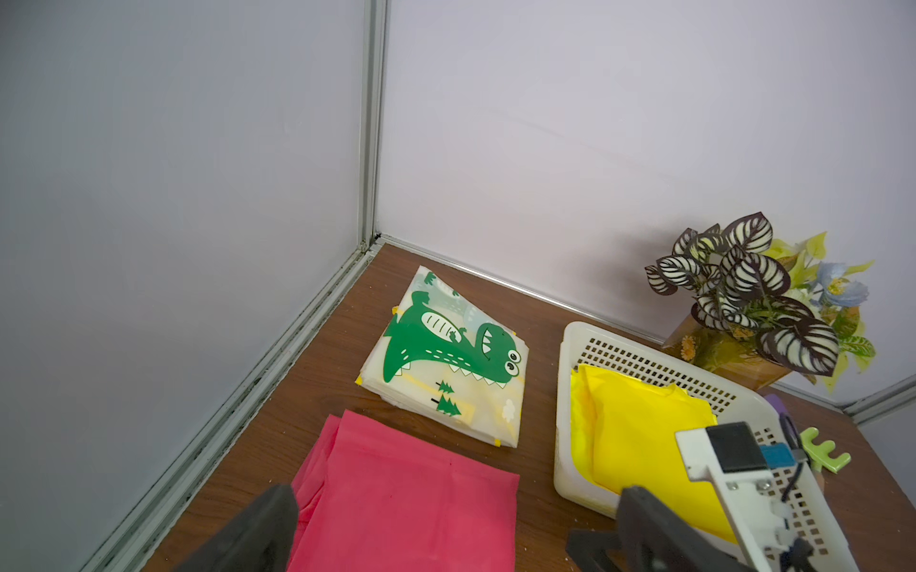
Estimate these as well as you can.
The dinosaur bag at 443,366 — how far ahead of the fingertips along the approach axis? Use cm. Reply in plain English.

The fingertips would draw level with the dinosaur bag at 443,366 after a forward move of 31.6 centimetres.

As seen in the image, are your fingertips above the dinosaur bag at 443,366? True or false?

False.

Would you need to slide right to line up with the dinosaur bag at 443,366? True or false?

False.

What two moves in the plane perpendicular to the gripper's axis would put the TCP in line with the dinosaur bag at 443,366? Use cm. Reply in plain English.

The sideways and vertical offset from the gripper's axis to the dinosaur bag at 443,366 is 2.1 centimetres to the left and 19.1 centimetres down.

